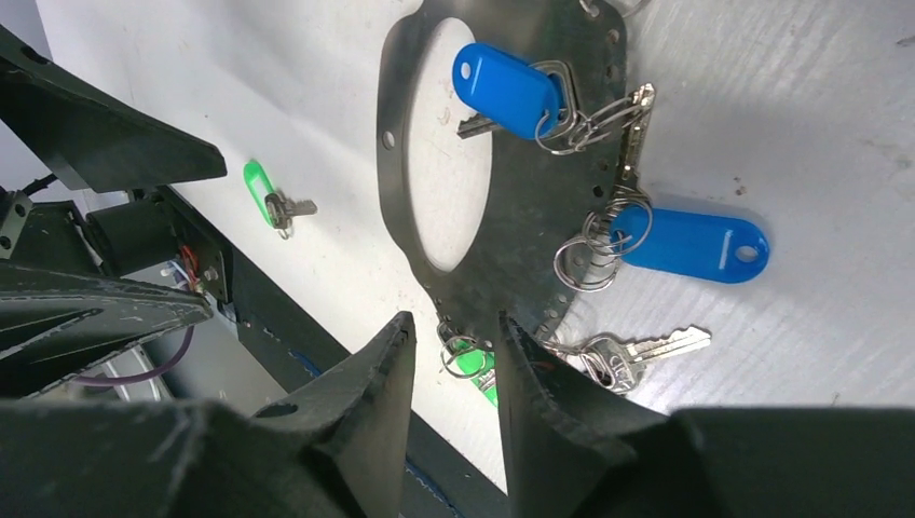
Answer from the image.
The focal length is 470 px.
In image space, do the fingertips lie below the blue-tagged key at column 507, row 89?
Yep.
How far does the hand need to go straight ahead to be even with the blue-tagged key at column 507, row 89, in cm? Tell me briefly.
Roughly 7.0 centimetres ahead of the tips.
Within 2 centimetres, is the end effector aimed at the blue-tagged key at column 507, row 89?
nope
